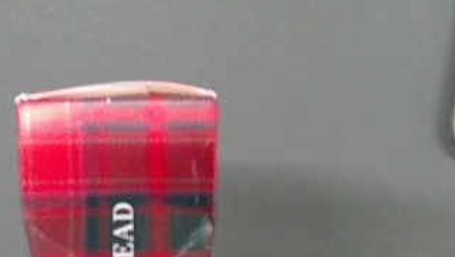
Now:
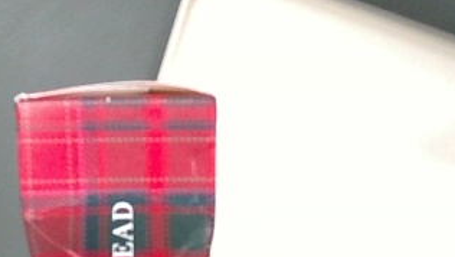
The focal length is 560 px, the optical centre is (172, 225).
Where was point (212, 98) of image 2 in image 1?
moved
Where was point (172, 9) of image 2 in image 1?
out of view
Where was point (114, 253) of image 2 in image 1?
moved
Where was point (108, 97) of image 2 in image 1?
moved
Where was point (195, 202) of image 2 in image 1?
moved
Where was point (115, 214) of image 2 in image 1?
moved
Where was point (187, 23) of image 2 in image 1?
out of view
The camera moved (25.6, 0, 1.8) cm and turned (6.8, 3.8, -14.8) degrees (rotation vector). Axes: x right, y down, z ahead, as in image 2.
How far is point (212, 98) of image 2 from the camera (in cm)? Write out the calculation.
In image 1: it moved, so can't triangulate
Depth by eye: about 10.9 cm
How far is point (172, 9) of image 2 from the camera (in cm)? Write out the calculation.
In image 1: out of view, so can't triangulate
Depth by eye: about 41.1 cm
